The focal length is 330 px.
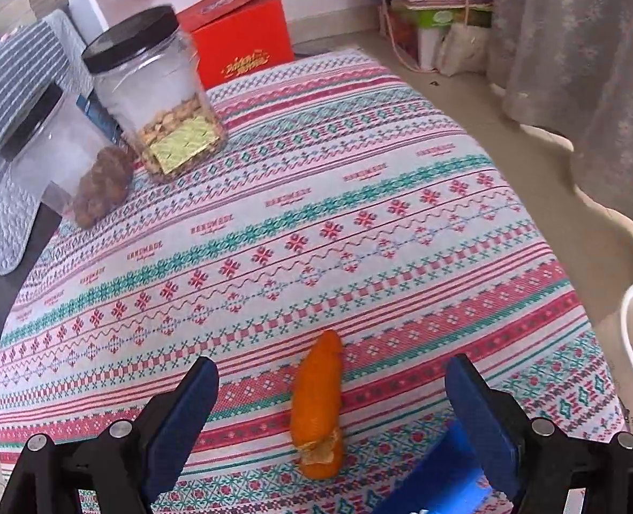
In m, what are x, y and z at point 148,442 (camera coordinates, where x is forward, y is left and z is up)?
(0.064, 0.042, -0.045)

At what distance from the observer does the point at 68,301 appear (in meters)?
0.268

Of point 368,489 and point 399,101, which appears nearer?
point 368,489

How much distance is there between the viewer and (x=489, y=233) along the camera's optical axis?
0.743 ft

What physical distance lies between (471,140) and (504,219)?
0.331ft

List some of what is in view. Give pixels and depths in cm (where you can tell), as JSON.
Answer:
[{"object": "red box", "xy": [242, 37], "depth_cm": 61.4}, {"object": "patterned table", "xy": [392, 220], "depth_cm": 24.7}, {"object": "orange peel", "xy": [317, 408], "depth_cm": 16.9}, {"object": "curtain", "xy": [632, 54]}]

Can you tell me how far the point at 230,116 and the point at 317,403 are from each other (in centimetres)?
31.9

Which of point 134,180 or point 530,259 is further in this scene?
point 134,180

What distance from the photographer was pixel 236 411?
0.197m

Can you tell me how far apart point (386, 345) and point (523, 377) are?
0.319 feet

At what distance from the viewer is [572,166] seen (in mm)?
490

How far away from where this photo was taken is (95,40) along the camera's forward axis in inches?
7.85

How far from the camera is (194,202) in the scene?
11.41 inches

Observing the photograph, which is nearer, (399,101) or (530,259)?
(530,259)

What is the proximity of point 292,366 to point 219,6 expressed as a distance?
32.45 inches

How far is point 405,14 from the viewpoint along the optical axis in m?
0.680

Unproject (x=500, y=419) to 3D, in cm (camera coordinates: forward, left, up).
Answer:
(6.8, -4.7, -4.2)

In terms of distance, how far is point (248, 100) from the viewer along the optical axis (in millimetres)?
357
